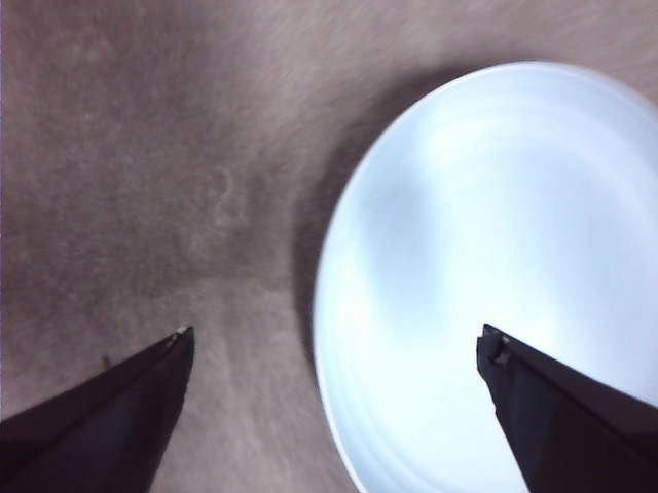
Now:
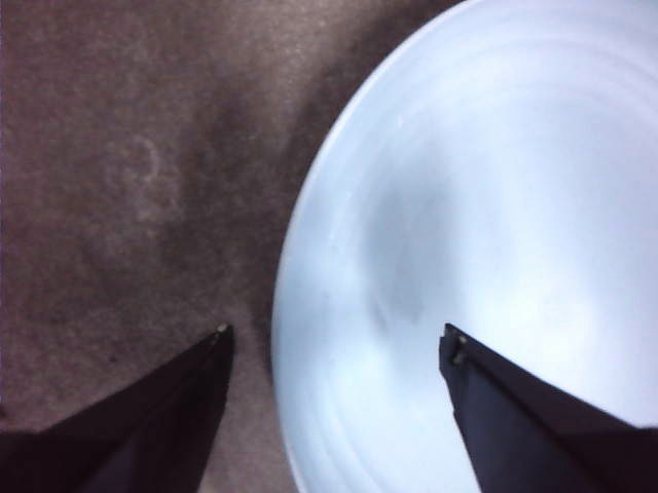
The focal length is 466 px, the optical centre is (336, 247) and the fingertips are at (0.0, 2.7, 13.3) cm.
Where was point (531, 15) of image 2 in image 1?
[501, 91]
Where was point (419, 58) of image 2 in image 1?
[419, 119]
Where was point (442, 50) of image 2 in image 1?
[435, 114]
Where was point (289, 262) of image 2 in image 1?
[323, 260]
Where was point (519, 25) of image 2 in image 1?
[493, 97]
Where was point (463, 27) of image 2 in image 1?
[451, 98]
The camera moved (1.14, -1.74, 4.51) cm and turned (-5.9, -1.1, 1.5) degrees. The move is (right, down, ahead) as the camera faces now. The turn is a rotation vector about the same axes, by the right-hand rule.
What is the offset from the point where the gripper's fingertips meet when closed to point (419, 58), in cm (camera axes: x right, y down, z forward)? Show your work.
In image 1: (419, 119)
Lens distortion: small
Corrected for the turn = (419, 119) rotated by (5.9, 1.1, -1.5) degrees = (427, 63)
Shift in x = 427 - 419 = 8 px, too small to triangulate
Depth by eye: about 12.5 cm
Right of the camera = (x - centre x) * depth / focal length = (419 - 336) * 12.5 / 466 = 2.2 cm
Down from the camera = (y - centre y) * depth / focal length = (58 - 247) * 12.5 / 466 = -5.1 cm
Offset = (right, down, depth) - fingertips = (2.2, -5.1, 12.5) - (0.0, 2.7, 13.3) = (2.2, -7.8, -0.8) cm
Between the fingers? no
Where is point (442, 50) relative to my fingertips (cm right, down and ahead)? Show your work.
In image 1: (435, 114)
Lens distortion: small
Corrected for the turn = (435, 114) rotated by (5.9, 1.1, -1.5) degrees = (444, 57)
Shift in y = 57 - 50 = 7 px, too small to triangulate
Depth by eye: about 12.8 cm
Right of the camera = (x - centre x) * depth / focal length = (442 - 336) * 12.8 / 466 = 2.9 cm
Down from the camera = (y - centre y) * depth / focal length = (50 - 247) * 12.8 / 466 = -5.4 cm
Offset = (right, down, depth) - fingertips = (2.9, -5.4, 12.8) - (0.0, 2.7, 13.3) = (2.9, -8.1, -0.5) cm
Between the fingers? no
